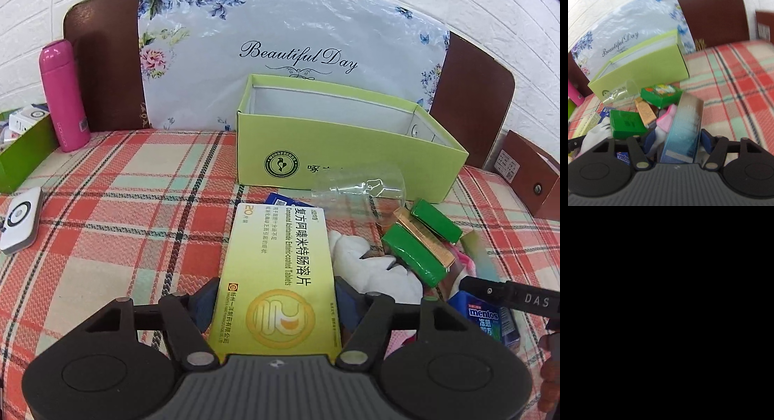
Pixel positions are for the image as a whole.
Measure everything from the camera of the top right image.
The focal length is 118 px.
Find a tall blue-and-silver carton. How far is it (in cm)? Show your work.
Location: (686, 127)
Endpoints: (670, 126), (699, 136)
Span in the image = √((699 − 670)² + (136 − 126)²) = 31 px
Real span ≈ 3.2 cm
Distance from the camera = focal length × real span ÷ span in the image = 118 × 3.2 ÷ 31 = 12.2 cm
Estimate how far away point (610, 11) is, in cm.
26.9
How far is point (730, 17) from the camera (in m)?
0.276
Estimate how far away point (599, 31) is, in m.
0.295
